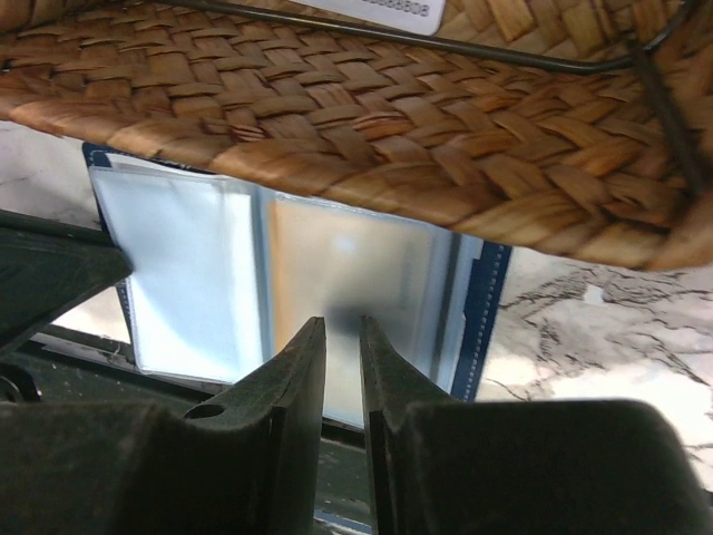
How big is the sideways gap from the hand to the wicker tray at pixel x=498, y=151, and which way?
1 in to the right
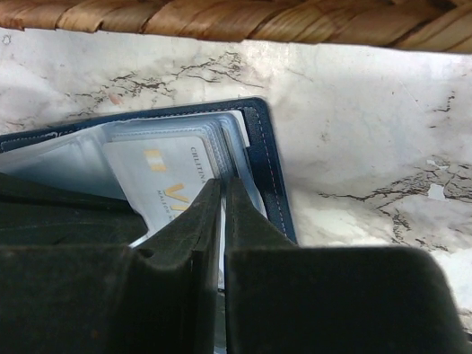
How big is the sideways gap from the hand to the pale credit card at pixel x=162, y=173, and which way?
1 in to the left
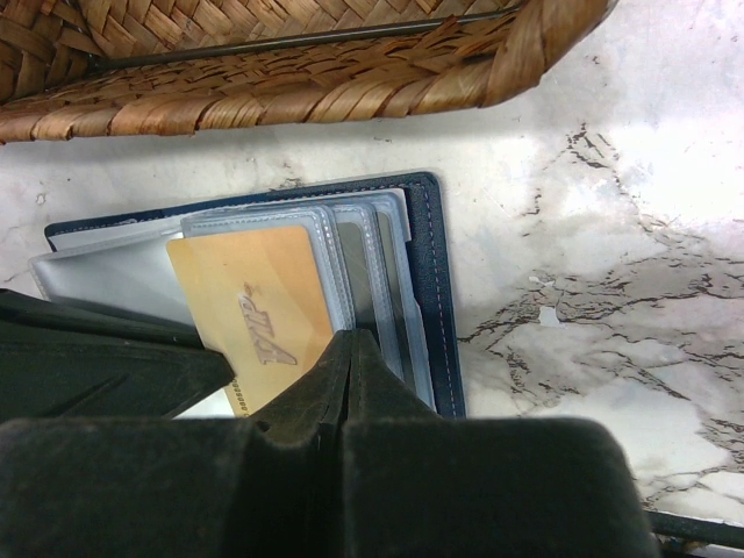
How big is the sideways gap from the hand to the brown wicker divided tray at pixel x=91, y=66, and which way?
3 in to the left
